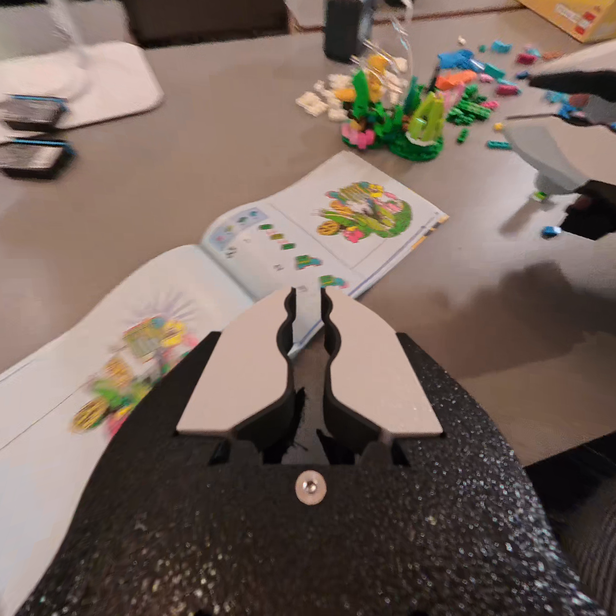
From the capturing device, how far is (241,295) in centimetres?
19.3

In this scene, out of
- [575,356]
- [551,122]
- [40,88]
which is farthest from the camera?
[40,88]

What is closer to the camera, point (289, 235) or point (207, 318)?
point (207, 318)

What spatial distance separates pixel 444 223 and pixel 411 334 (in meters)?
0.120

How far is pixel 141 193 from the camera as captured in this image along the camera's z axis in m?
0.246

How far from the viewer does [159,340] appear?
0.173 metres

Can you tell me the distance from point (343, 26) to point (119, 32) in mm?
327

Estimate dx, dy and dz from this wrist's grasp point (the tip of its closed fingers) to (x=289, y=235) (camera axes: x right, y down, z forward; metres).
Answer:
(-0.015, -0.052, 0.073)

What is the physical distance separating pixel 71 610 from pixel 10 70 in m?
0.541

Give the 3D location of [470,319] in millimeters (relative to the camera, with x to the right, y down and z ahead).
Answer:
(126, 9, 200)

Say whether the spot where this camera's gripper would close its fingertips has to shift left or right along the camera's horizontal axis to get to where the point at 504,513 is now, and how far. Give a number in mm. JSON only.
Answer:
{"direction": "right", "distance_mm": 37}

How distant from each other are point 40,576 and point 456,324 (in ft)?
0.941

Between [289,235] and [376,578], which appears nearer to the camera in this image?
[376,578]

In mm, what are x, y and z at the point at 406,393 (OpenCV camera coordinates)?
(28, 24, 73)

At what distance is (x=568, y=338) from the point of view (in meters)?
0.196

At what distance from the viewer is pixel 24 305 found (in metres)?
0.195

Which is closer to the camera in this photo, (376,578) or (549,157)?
(376,578)

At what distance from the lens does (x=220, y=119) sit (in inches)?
11.72

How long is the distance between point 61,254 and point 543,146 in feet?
1.132

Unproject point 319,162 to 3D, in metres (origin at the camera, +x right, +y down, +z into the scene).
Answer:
(0.012, -0.154, 0.272)

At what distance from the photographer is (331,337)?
9.9cm

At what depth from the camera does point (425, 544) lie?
4.3 cm

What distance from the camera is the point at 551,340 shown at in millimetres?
194

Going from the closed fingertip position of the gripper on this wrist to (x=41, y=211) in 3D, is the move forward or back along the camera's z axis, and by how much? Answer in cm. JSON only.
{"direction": "forward", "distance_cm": 8.9}

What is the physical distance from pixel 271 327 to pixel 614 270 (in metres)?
0.307

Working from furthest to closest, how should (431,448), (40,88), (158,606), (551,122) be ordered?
(40,88)
(551,122)
(431,448)
(158,606)

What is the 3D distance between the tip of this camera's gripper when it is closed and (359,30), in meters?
0.398
